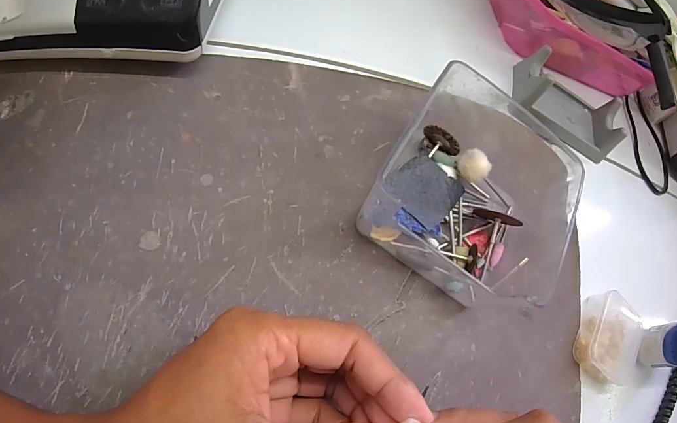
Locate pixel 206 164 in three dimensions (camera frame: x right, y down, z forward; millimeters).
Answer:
(-70, -26, 207)

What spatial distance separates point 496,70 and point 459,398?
0.805 ft

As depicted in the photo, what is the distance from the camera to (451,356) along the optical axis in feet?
0.670

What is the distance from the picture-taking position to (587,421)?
0.215 metres

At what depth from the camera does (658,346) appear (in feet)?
0.717

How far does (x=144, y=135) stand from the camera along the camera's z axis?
204 millimetres

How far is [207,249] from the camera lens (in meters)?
0.192

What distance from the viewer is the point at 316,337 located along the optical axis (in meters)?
0.140

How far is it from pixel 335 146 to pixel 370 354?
12.7cm

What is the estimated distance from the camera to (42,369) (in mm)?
148

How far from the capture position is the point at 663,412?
0.743ft

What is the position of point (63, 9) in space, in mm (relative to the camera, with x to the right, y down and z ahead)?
(-148, -120, 165)

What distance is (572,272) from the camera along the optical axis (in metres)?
0.242

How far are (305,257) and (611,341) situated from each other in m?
0.229

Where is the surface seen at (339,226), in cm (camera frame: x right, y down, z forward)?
(0.1, 0.8, 21.3)
